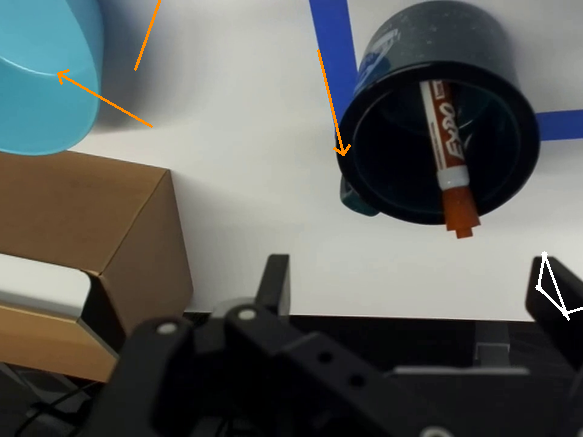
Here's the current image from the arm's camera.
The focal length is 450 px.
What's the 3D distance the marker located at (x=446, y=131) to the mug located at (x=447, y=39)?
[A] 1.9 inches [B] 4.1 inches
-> [A]
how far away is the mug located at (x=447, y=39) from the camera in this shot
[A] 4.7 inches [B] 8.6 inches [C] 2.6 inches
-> [B]
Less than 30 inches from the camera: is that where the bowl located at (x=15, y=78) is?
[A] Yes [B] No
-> [A]
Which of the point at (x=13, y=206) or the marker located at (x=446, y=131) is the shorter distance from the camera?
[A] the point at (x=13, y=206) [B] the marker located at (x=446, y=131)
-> [B]
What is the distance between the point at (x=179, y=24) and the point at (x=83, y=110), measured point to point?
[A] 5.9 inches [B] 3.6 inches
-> [B]
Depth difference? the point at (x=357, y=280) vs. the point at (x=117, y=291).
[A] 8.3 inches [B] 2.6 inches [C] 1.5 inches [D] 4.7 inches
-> [D]
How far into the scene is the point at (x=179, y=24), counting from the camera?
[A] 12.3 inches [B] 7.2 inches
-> [A]
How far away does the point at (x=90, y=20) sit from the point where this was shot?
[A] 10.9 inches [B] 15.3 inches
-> [A]
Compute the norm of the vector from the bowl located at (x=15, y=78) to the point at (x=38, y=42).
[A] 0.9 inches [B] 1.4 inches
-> [B]
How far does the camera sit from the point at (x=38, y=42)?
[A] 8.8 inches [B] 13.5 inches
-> [B]
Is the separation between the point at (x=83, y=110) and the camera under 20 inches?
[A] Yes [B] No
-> [A]
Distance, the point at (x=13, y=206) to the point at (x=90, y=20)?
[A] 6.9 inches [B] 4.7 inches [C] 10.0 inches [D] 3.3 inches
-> [A]
